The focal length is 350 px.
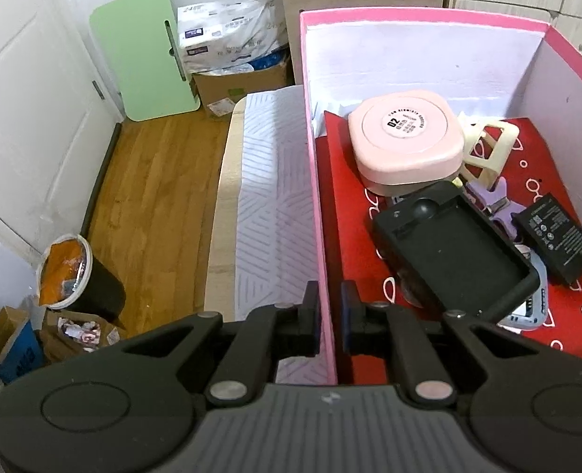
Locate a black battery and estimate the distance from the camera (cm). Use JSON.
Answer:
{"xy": [557, 236], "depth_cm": 18.9}

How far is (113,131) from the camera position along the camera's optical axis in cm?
139.6

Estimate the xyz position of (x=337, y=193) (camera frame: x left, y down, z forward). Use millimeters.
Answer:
(-29, -27, 218)

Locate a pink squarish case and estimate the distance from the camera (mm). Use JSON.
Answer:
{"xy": [408, 142], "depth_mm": 204}

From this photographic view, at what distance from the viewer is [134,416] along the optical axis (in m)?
0.053

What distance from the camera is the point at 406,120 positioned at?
0.212 meters

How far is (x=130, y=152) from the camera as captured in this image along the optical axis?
1.361 meters

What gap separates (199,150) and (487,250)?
4.115ft

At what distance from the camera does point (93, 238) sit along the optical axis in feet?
3.840

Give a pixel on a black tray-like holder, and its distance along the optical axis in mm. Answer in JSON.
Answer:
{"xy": [457, 250], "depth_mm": 178}

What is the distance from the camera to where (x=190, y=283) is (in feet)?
3.357

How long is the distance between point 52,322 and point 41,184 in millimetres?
448

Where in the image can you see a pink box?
(317, 180)

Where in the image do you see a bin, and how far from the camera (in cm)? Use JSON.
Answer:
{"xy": [73, 274], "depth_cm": 81.4}

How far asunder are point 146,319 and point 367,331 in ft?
3.378

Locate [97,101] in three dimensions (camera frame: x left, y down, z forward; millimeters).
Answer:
(846, -550, 1256)

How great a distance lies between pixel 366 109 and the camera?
22.4 centimetres

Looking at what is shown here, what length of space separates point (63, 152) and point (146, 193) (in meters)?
0.368

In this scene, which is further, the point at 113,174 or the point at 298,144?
the point at 113,174

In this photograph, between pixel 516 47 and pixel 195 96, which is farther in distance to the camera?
pixel 195 96

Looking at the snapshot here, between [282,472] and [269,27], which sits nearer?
[282,472]

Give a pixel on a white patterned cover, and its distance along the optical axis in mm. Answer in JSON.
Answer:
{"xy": [265, 198], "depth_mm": 258}

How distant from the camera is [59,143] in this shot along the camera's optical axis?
40.87 inches
